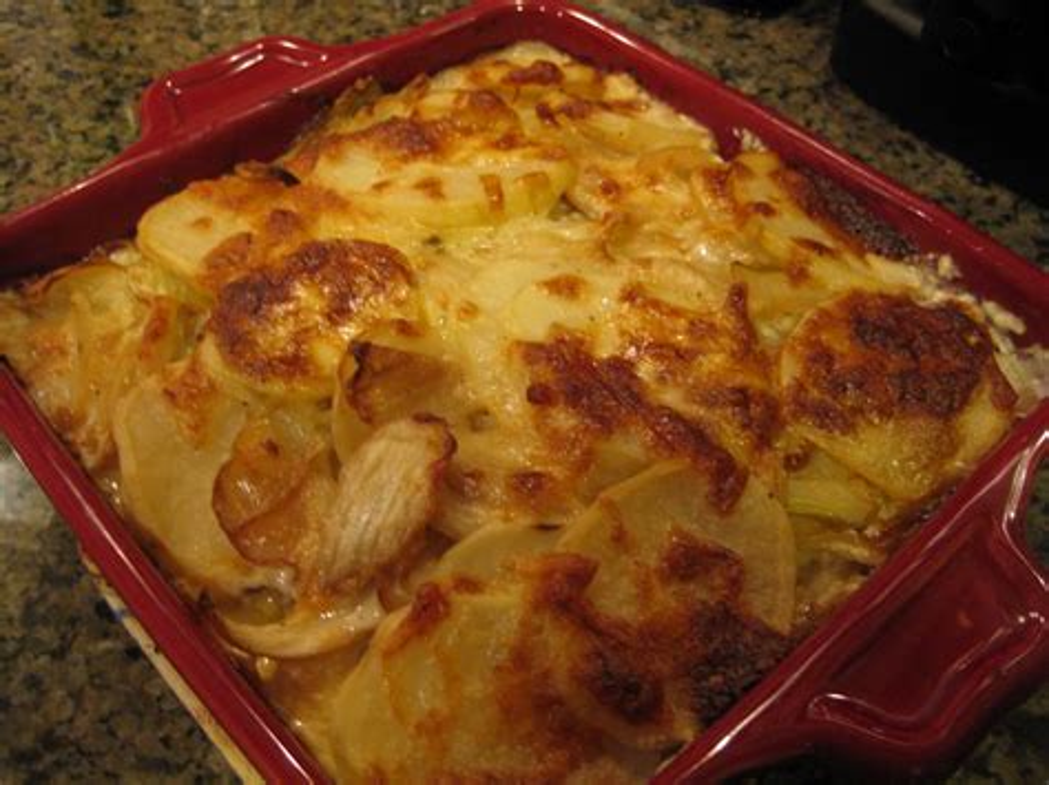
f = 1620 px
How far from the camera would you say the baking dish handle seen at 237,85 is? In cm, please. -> Somewhere near 52.4 cm.
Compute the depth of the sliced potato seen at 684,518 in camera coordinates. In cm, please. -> Depth: 40.5 cm.
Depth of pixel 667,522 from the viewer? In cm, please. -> Somewhere near 40.3 cm.
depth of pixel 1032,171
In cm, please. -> About 57.3 cm.
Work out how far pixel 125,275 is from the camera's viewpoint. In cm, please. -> 46.9 cm.
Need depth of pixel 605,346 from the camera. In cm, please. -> It's about 43.9 cm away.
